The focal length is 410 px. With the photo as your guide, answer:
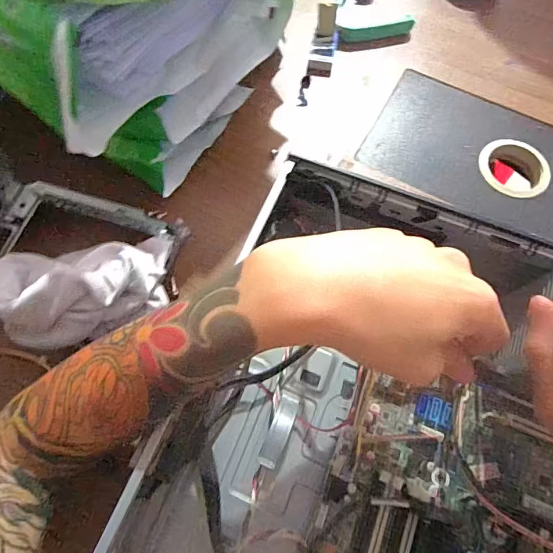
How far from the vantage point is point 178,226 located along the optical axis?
1.197 feet

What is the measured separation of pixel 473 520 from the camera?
12.50 inches

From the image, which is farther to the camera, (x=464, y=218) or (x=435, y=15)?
(x=435, y=15)

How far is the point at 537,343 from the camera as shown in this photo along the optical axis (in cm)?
23.5

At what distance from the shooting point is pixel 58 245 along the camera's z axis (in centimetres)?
37.5

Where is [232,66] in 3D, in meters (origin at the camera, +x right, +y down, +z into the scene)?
(-0.043, -0.202, 0.378)

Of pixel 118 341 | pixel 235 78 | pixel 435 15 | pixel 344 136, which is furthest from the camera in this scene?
pixel 435 15

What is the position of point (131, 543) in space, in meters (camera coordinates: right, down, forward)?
(-0.107, 0.194, 0.311)

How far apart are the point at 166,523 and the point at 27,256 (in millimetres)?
230

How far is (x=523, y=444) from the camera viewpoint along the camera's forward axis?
0.336m

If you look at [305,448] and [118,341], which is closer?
[118,341]

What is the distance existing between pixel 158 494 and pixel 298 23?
492 mm

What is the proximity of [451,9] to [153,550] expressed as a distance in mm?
659

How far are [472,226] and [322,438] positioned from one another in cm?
20.0

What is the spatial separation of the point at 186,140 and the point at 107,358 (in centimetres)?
23.3

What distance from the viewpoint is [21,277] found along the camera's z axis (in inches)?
11.65

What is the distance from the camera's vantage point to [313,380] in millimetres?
347

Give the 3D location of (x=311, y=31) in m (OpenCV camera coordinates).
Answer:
(0.039, -0.287, 0.463)

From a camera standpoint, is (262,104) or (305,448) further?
(262,104)

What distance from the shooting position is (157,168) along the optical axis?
365 millimetres

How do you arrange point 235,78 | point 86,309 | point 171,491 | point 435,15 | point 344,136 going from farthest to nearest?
point 435,15 > point 344,136 > point 235,78 > point 171,491 > point 86,309

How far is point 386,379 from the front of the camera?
13.67 inches

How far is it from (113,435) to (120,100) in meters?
0.243
